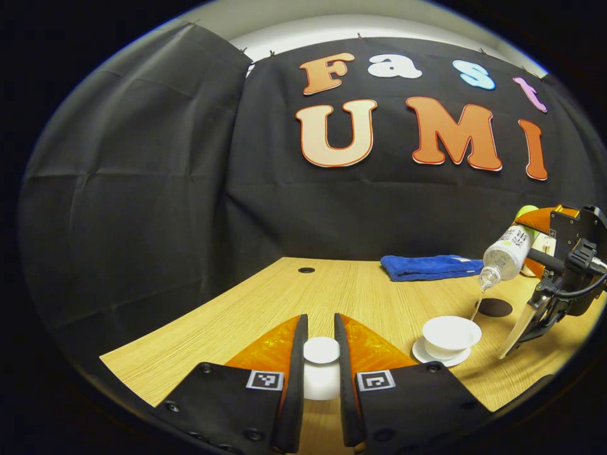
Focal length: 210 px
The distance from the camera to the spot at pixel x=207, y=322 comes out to 12.1 inches.
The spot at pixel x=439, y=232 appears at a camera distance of 24.3 inches.
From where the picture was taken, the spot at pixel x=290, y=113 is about 30.2 inches away.
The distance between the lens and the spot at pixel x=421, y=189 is 24.2 inches.
